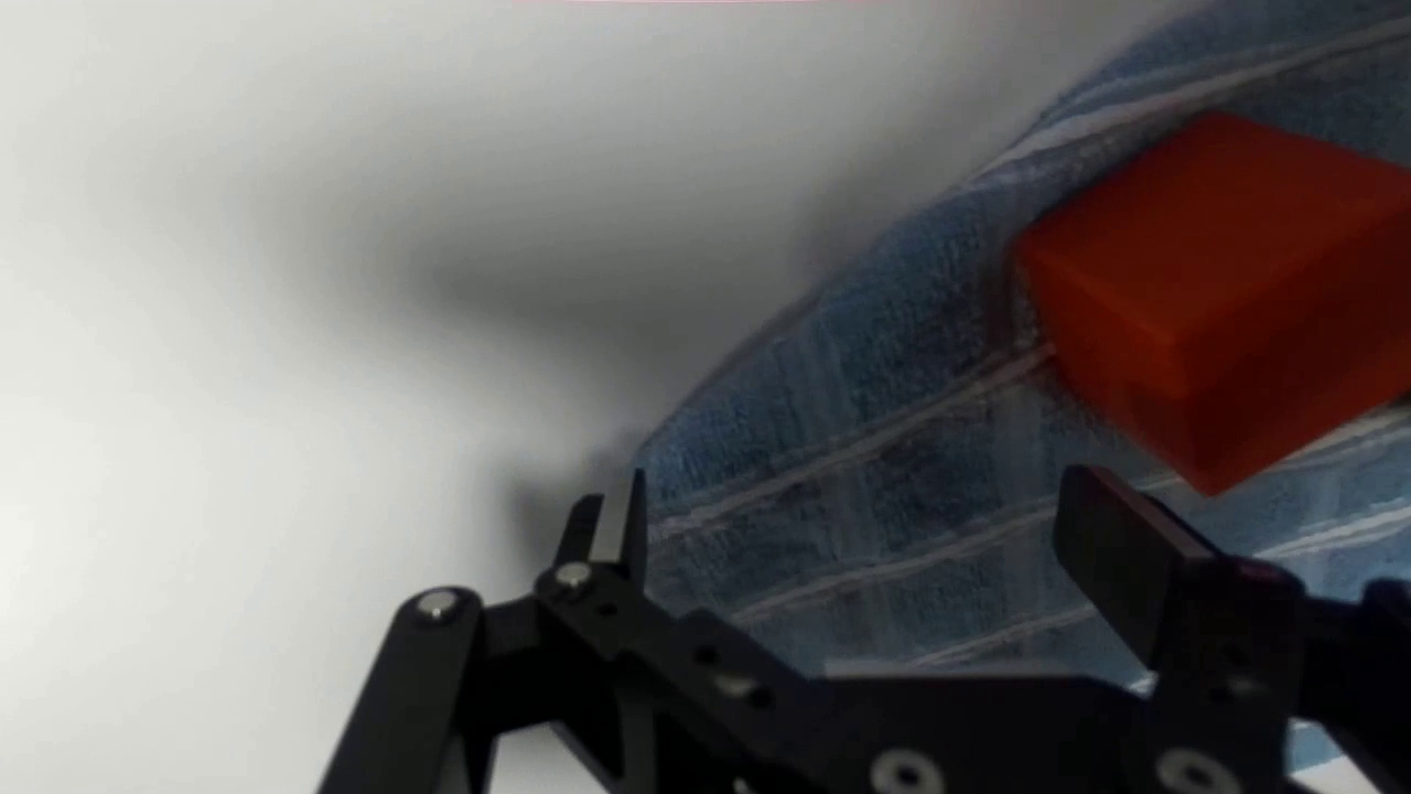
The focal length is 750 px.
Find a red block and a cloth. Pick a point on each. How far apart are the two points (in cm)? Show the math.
Red block: pixel (1202, 298), depth ≈ 13.4 cm
Cloth: pixel (871, 463), depth ≈ 19.1 cm
Difference across the image ≈ 5.7 cm
Depth difference = 19.1 − 13.4 = 5.7 cm
Total distance = √(difference across the image² + depth difference²) = √(5.7² + 5.7²) = 8.1 cm
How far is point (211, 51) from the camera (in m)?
0.133
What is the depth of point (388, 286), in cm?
16.1
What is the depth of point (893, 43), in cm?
15.0
